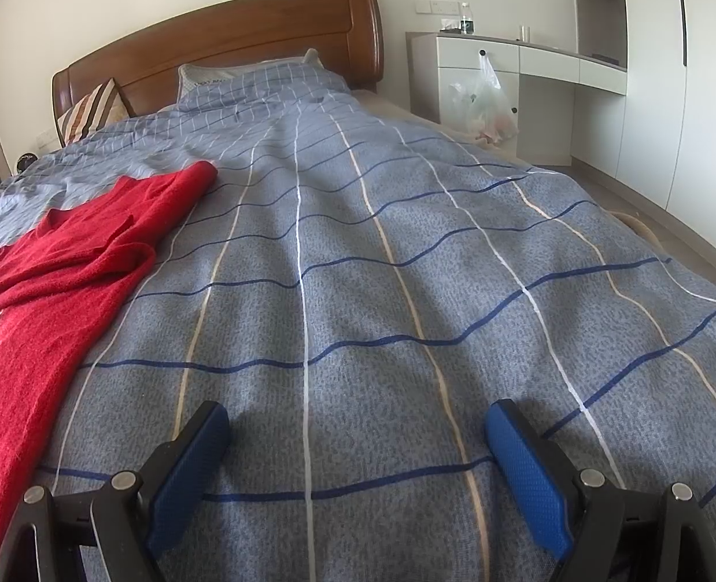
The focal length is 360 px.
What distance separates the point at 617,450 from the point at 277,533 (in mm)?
90

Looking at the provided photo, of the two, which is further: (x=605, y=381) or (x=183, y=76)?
(x=183, y=76)

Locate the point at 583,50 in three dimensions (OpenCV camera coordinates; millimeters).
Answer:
(1472, -1601, 1582)

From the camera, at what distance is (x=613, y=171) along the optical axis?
1.650 meters

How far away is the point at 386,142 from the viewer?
27.6 cm

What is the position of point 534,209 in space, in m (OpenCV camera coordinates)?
(0.100, -0.048, 0.182)

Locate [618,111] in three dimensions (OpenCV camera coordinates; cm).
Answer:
(149.6, -105.7, 144.6)

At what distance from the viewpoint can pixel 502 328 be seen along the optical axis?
0.117 metres

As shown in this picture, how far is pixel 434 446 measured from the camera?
0.088 m

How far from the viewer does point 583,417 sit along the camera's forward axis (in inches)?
3.22

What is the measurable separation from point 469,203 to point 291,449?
15.9 centimetres

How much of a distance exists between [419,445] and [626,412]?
0.063 metres

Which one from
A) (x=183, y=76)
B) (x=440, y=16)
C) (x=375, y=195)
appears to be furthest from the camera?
(x=440, y=16)

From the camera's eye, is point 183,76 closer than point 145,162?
No

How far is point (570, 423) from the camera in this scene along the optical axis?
0.082 m

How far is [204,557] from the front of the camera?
64 millimetres

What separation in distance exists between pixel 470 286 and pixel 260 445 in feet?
0.314

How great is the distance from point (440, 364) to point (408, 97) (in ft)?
6.452

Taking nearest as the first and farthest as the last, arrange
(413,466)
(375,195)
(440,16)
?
(413,466) < (375,195) < (440,16)

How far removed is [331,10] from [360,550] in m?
1.901

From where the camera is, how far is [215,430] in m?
0.088

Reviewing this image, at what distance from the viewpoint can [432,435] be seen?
9.0 cm

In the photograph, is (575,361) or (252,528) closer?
(252,528)
